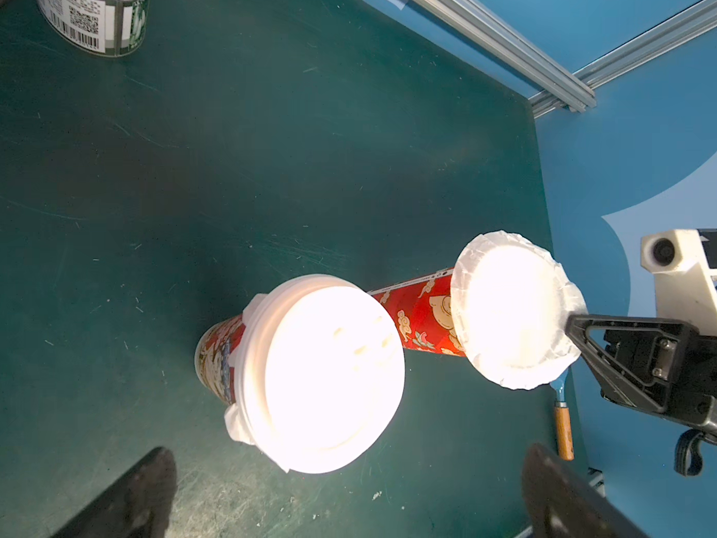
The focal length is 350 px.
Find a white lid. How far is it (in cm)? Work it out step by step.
Location: (514, 295)
Edges: (461, 254), (565, 368)
Size in the image = sqrt((565 - 461)^2 + (368 - 254)^2) = 154 px
Physical size: about 11.4 cm
Depth = focal length * physical size / size in the image = 350 * 11.4 / 154 = 25.9 cm
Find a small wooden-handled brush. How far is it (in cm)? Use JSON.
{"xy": [562, 418], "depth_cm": 57.8}
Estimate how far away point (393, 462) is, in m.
0.394
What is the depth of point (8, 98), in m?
0.246
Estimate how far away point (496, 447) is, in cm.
49.9
